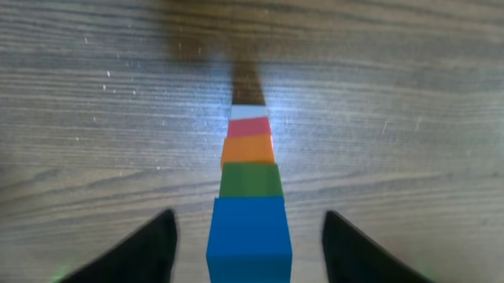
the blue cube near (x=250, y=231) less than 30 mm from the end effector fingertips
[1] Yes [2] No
[1]
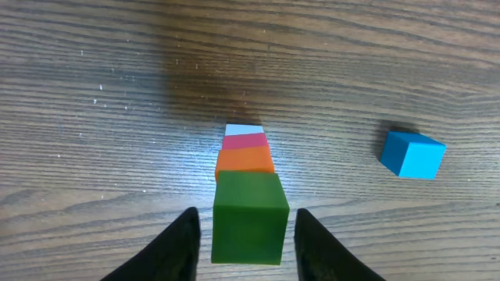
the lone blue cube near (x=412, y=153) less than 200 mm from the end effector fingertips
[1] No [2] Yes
[2]
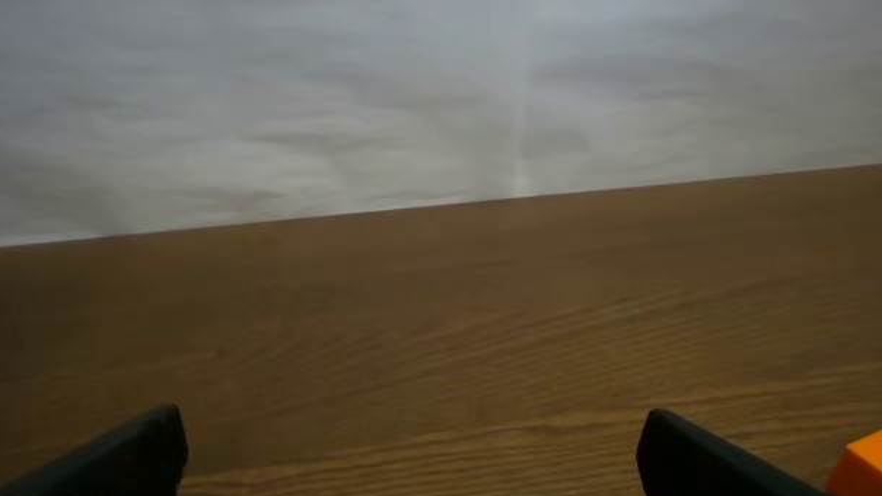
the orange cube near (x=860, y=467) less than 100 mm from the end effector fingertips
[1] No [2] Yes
[1]
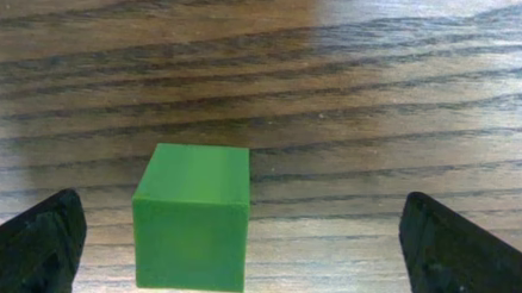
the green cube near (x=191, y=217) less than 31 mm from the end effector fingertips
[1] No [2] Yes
[2]
